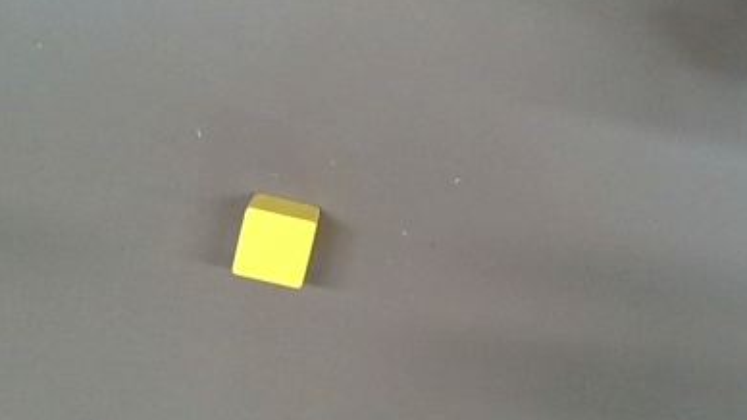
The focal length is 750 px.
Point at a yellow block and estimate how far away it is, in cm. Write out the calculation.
Location: (276, 241)
Edge pixels: (238, 231), (313, 250)
Size in pixels = sqrt((313 - 238)**2 + (250 - 231)**2) = 77 px
Real size ~ 5.3 cm
Distance = focal length * real size / size in pixels = 750 * 5.3 / 77 = 51.6 cm
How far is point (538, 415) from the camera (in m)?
0.583
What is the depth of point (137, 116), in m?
0.545
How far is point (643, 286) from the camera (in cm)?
56.3
